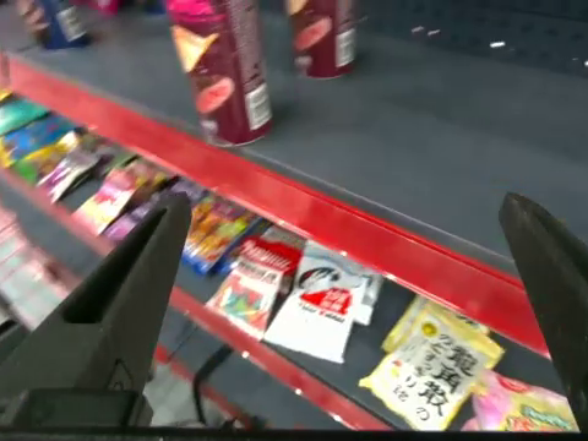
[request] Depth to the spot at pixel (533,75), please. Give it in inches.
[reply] 16.7
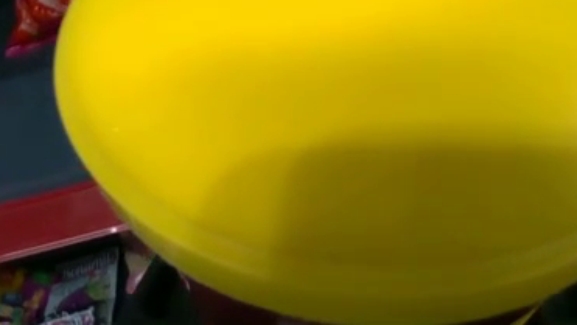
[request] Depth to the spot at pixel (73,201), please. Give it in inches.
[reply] 13.6
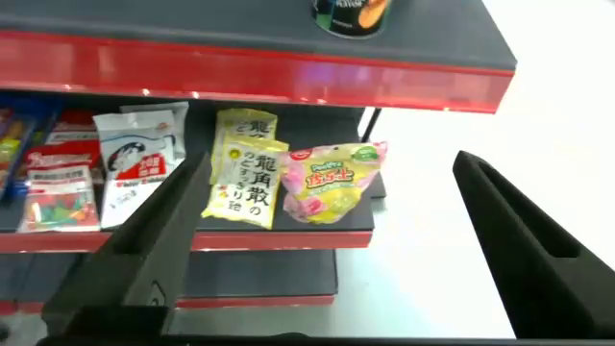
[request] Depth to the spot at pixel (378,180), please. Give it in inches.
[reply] 51.2
